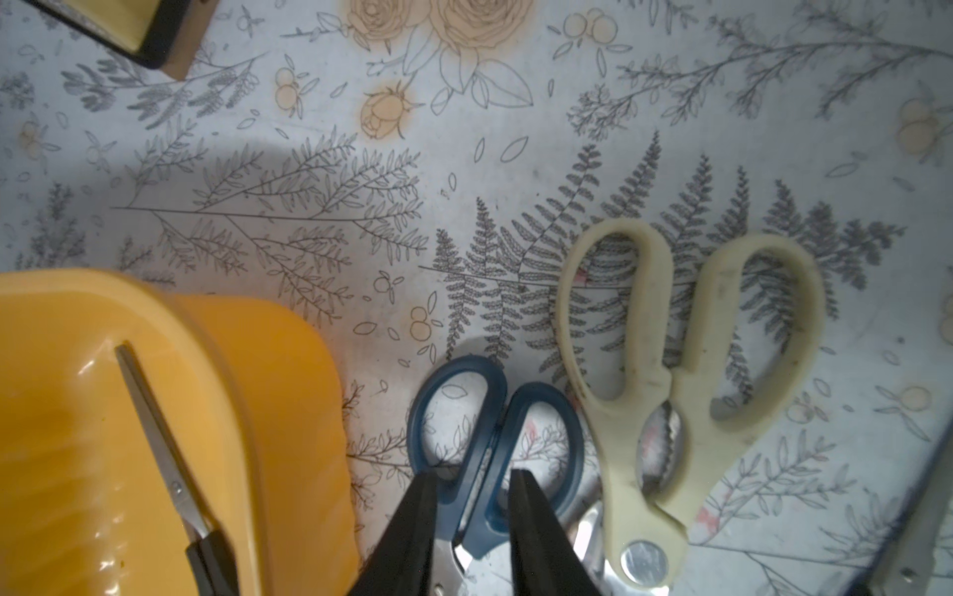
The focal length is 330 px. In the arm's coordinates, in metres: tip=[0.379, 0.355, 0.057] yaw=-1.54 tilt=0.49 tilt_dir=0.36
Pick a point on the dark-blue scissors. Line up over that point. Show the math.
Dark-blue scissors: pixel (499, 408)
Where the gripper would land: (488, 441)
Gap right in the image ≈ 0.004 m
Gap up in the image ≈ 0.012 m
Image right, in the arm's axes = (cos(yaw), sin(yaw)) = (cos(-1.54), sin(-1.54)) = (0.031, -1.000)
Image up, in the arm's axes = (-sin(yaw), cos(yaw)) = (1.000, 0.031)
Move = gap right * image right + gap up * image up = 0.004 * (0.031, -1.000) + 0.012 * (1.000, 0.031) = (0.012, -0.004) m
Goal = tip + move = (0.379, 0.355) + (0.012, -0.004) = (0.391, 0.351) m
Distance to move = sqrt(0.012^2 + (-0.004)^2) = 0.013 m
Lined up to begin with (within 0.02 m)? 0.013 < 0.02, so yes
